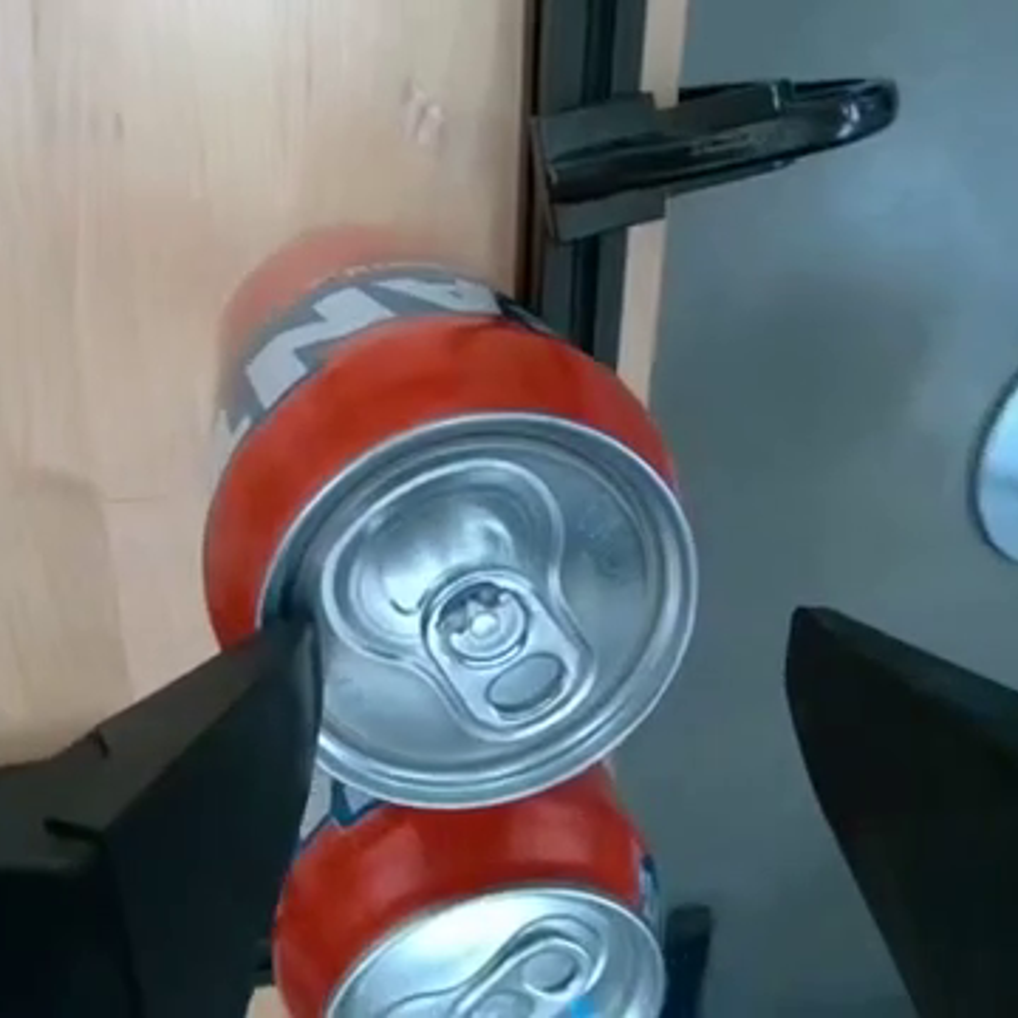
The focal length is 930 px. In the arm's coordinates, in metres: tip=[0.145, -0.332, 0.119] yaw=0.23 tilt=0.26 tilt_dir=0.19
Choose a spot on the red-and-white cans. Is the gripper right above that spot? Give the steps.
Red-and-white cans: at (456, 566)
Spot straight below the gripper: (508, 613)
Error right in the image: about -0.007 m
Error up in the image: about 0.007 m
Image right, in the arm's axes = (cos(yaw), sin(yaw)) = (cos(0.23), sin(0.23)) = (0.974, 0.228)
Image up, in the arm's axes = (-sin(yaw), cos(yaw)) = (-0.228, 0.974)
Move = error right * image right + error up * image up = -0.007 * (0.974, 0.228) + 0.007 * (-0.228, 0.974) = (-0.008, 0.005) m
Target = tip + move = (0.145, -0.332) + (-0.008, 0.005) = (0.137, -0.327) m
Distance to move = sqrt((-0.008)^2 + 0.005^2) = 0.009 m
Lined up (within 0.02 m)? 0.009 < 0.02, so yes
